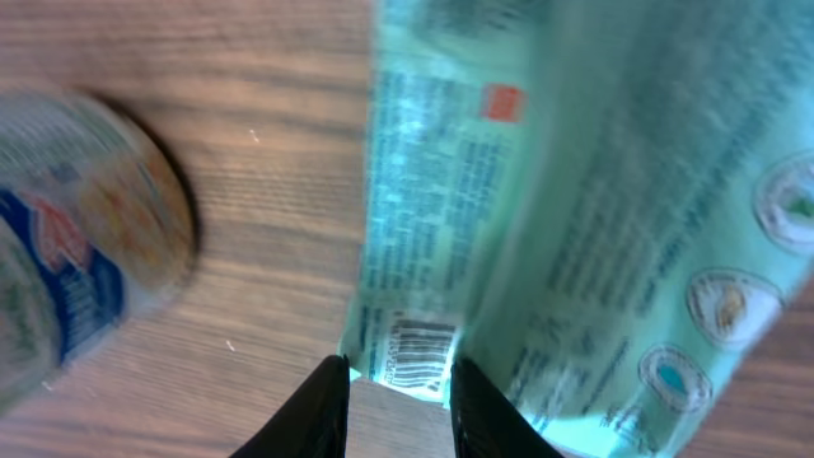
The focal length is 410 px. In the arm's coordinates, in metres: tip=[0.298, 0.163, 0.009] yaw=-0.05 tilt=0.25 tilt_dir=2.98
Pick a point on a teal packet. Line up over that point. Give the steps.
Teal packet: at (589, 247)
Going straight down, the gripper lands at: (416, 339)
Error right in the image ≈ 0.038 m
Error up in the image ≈ 0.031 m
Image right, in the arm's axes = (cos(yaw), sin(yaw)) = (cos(-0.05), sin(-0.05)) = (0.999, -0.050)
Image up, in the arm's axes = (-sin(yaw), cos(yaw)) = (0.050, 0.999)
Move = error right · image right + error up · image up = 0.038 · (0.999, -0.050) + 0.031 · (0.050, 0.999) = (0.040, 0.029) m
Target = tip + move = (0.298, 0.163) + (0.040, 0.029) = (0.338, 0.192) m
Distance to move = √(0.040² + 0.029²) = 0.049 m
Lined up already (within 0.02 m)? 0.049 ≥ 0.02, so no
